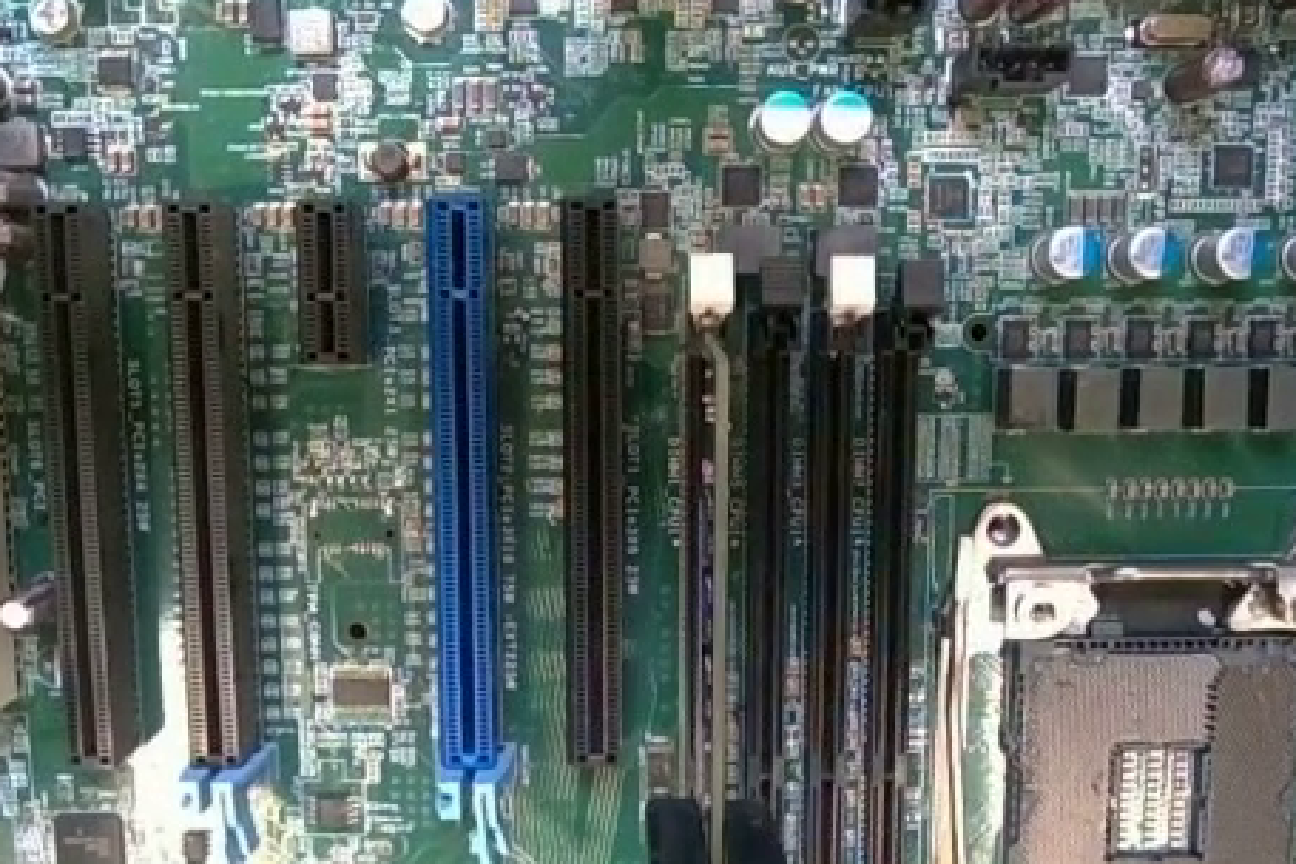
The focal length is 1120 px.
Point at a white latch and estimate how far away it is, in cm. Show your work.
Position in the image: (711, 282)
Opposite edges: (711, 254), (711, 325)
Apparent size = 325 - 254 = 71 px
Physical size ~ 1.1 cm
Distance = focal length * physical size / apparent size = 1120 * 1.1 / 71 = 17.4 cm
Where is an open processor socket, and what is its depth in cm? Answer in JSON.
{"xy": [1163, 777], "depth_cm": 19.0}
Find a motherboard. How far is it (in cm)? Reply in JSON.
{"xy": [368, 655], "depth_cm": 18.8}
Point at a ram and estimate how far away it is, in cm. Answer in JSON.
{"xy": [697, 623], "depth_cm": 18.6}
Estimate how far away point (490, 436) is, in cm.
17.8
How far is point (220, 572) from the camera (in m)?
0.18
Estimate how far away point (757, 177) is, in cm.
17.9
